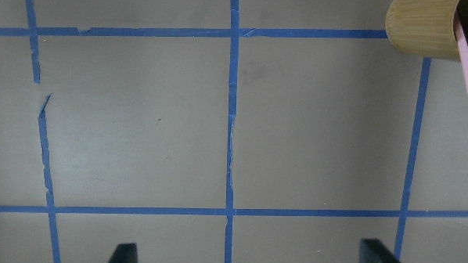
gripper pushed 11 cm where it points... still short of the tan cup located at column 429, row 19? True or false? True
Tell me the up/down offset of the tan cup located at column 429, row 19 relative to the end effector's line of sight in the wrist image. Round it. Shift 13 cm up to line up.
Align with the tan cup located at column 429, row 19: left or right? Right, as far as I can tell.
